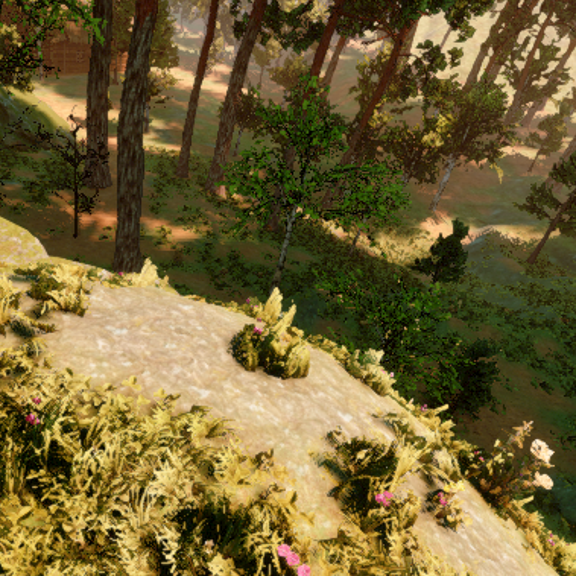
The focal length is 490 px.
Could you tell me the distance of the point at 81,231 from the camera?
72.3 ft

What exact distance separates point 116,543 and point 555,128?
5550 cm

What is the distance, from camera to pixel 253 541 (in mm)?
2452

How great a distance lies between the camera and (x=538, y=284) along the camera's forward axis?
2962cm

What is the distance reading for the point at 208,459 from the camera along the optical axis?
3.07 meters

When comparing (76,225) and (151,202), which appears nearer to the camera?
(76,225)

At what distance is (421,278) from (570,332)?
10.2 m

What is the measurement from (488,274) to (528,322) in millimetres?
9317

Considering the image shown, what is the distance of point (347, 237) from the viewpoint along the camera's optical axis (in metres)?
34.1

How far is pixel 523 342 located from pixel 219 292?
1276 cm

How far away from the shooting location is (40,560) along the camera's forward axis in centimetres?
214

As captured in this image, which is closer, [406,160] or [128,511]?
[128,511]

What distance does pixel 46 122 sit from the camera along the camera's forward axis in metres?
32.0

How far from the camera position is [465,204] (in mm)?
43857

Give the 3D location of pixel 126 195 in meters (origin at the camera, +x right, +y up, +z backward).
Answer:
(-6.10, 3.42, -17.95)

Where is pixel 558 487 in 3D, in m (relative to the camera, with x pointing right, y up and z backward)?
(7.59, -5.74, -14.48)

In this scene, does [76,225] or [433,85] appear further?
[433,85]

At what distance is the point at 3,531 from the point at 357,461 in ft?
8.10

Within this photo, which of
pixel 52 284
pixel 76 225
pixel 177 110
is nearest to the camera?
pixel 52 284

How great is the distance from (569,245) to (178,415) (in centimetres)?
3877

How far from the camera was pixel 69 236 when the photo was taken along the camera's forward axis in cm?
2144

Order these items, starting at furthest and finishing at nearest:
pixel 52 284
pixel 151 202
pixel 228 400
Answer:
pixel 151 202 → pixel 52 284 → pixel 228 400

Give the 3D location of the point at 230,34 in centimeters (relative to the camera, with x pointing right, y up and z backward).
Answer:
(-909, 3702, -7500)
